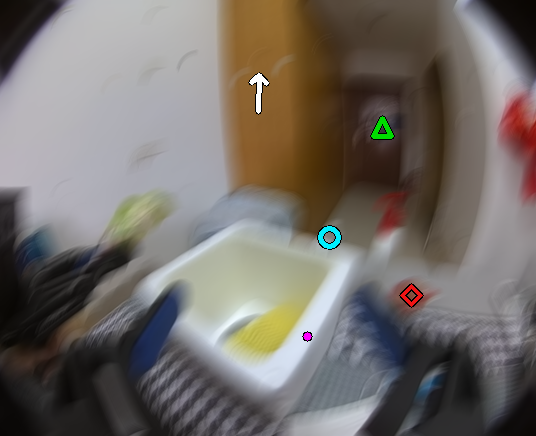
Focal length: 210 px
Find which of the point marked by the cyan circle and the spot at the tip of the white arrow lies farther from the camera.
the spot at the tip of the white arrow
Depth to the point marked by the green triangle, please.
2845 millimeters
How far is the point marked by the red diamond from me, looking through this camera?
306 millimeters
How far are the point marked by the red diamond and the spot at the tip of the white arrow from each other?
1537 millimeters
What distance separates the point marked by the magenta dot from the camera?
131 millimeters
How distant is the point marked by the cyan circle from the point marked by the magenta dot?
250 millimeters
